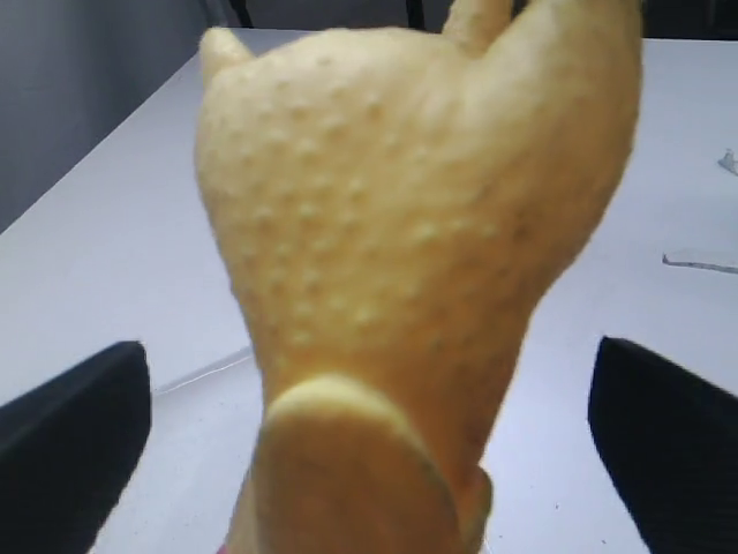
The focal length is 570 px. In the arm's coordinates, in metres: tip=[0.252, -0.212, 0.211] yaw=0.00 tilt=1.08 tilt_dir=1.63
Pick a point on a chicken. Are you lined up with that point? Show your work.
Chicken: pixel (403, 244)
Spot straight below the gripper: (374, 402)
Error right in the image ≈ 0.010 m
Error up in the image ≈ -0.002 m
Image right, in the arm's axes = (cos(yaw), sin(yaw)) = (cos(0.00), sin(0.00)) = (1.000, 0.000)
Image up, in the arm's axes = (-sin(yaw), cos(yaw)) = (0.000, 1.000)
Move = error right × image right + error up × image up = 0.010 × (1.000, 0.000) + (-0.002) × (0.000, 1.000) = (0.010, -0.002) m
New position = tip + move = (0.252, -0.212) + (0.010, -0.002) = (0.262, -0.214) m
Distance to move = √(0.010² + (-0.002)²) = 0.010 m
Lined up (within 0.02 m)? 0.010 < 0.02, so yes
